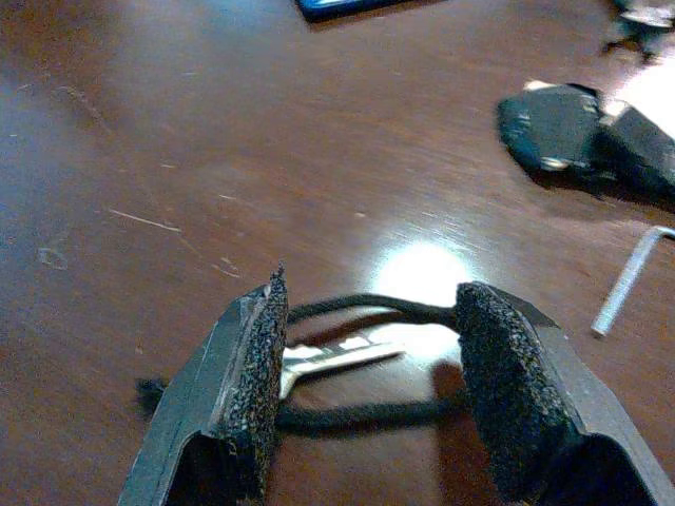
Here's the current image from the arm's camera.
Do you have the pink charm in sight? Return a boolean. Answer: False
Point to a silver key. Answer: [332, 362]
